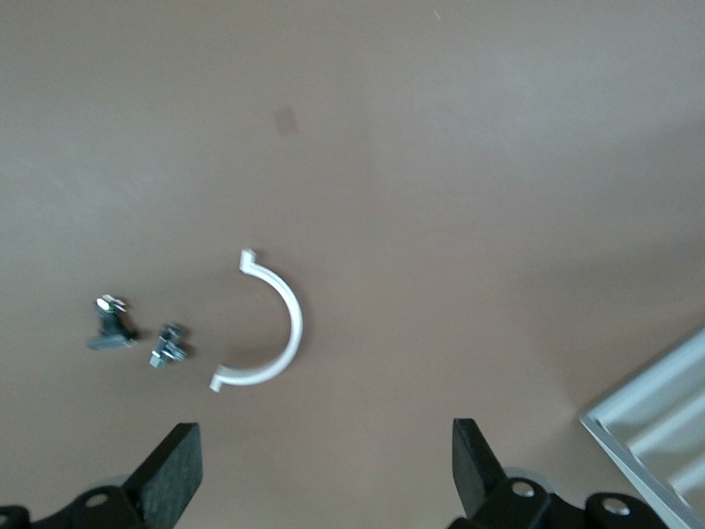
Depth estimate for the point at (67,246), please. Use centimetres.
54.8 cm
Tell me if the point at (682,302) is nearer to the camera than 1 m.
Yes
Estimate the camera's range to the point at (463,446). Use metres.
0.132 m
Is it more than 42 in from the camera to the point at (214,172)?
No
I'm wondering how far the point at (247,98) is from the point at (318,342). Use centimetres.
32.1 cm
